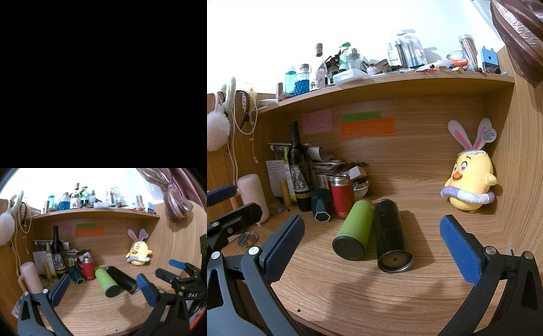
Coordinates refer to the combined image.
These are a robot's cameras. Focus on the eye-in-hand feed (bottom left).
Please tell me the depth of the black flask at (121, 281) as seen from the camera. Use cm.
Looks like 31.7 cm.
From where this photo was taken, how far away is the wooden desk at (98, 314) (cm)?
Roughly 20.7 cm from the viewpoint.
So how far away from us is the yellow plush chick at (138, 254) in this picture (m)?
Somewhere near 0.498 m.
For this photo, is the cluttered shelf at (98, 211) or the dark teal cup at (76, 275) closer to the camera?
The closer one is the cluttered shelf.
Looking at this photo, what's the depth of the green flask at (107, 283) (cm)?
29.6 cm, roughly.
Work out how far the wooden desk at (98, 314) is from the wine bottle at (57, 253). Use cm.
Roughly 31.6 cm in a straight line.
